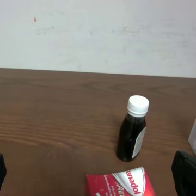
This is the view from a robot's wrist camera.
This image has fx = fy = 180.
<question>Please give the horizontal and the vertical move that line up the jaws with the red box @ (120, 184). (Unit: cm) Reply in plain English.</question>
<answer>4.7 cm to the right and 12.8 cm down.</answer>
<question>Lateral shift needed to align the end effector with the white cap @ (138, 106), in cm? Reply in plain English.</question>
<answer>My estimate is 7.7 cm to the right.</answer>
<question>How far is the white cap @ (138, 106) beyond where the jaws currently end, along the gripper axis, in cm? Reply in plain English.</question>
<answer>Roughly 15.2 cm.</answer>
